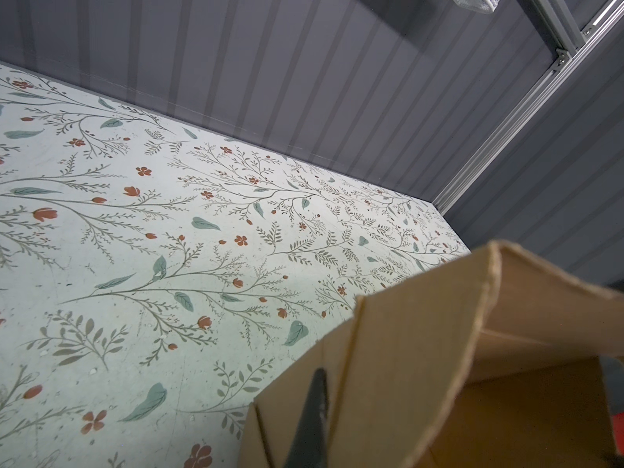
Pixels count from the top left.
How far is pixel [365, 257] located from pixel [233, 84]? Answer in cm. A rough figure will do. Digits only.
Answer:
36
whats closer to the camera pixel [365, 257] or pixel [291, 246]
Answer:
pixel [291, 246]
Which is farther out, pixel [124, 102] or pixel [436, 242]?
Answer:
pixel [436, 242]
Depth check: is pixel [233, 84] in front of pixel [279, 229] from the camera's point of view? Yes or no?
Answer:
no
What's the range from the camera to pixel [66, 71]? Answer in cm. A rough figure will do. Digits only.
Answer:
41
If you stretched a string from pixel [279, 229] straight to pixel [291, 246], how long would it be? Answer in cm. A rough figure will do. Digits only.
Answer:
3
